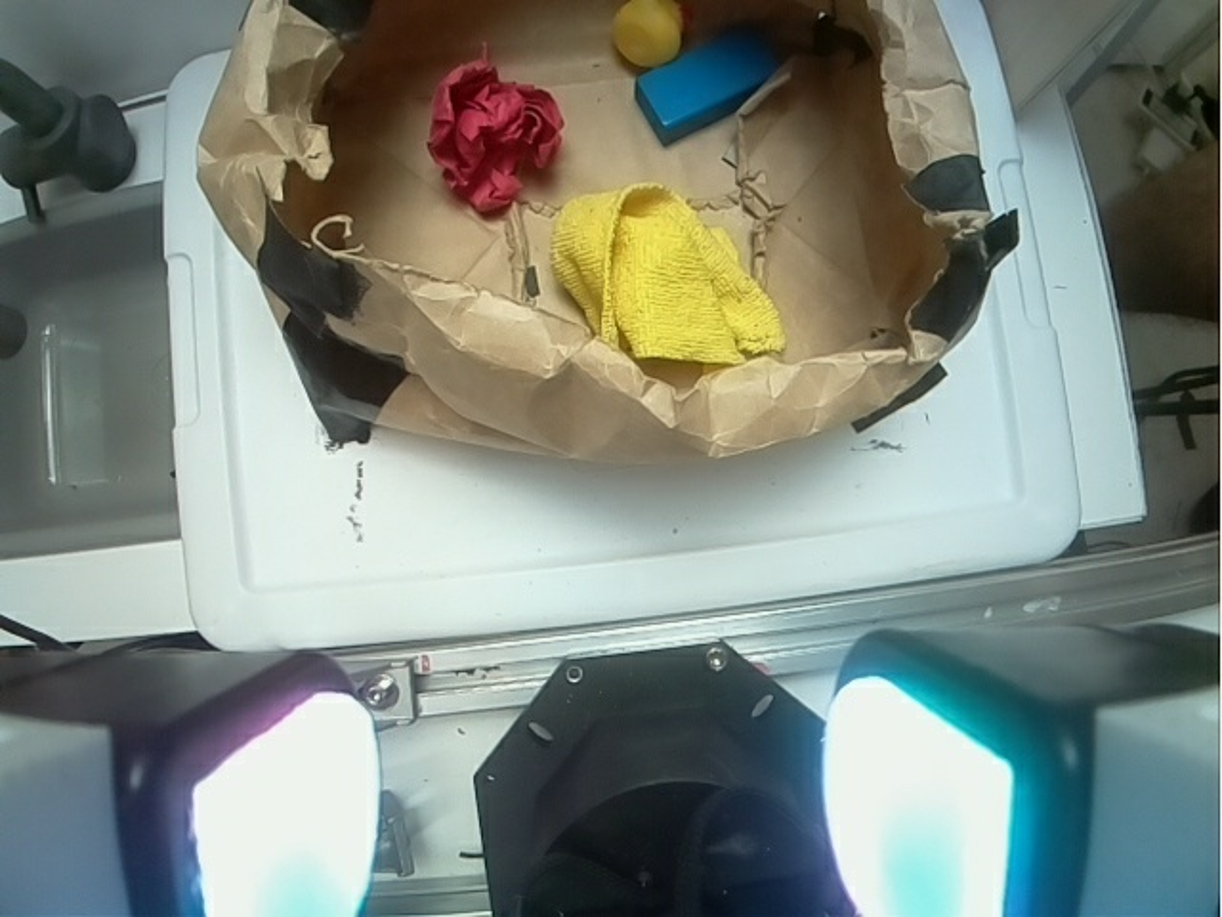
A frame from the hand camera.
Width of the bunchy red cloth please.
5.2cm

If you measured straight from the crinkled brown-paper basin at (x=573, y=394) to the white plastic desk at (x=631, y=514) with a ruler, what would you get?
11.9cm

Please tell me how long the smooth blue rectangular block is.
6.6cm

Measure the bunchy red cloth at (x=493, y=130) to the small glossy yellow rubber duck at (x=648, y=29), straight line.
8.8cm

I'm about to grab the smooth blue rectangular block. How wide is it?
3.4cm

